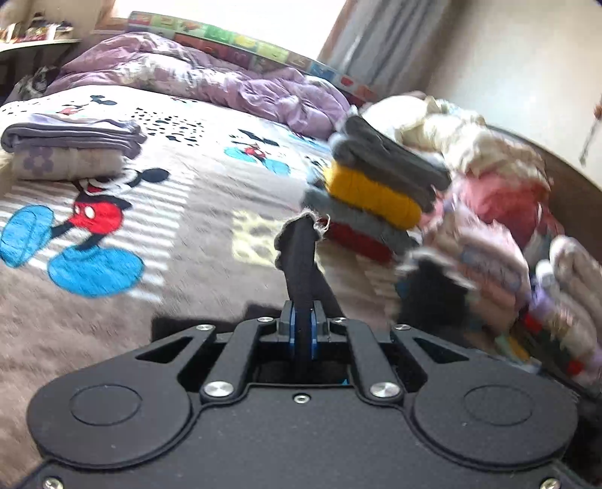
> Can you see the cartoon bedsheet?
yes
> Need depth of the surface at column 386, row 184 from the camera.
roughly 48.2 cm
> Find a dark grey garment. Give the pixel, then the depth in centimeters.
column 298, row 258, 15.2 cm
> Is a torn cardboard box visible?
no
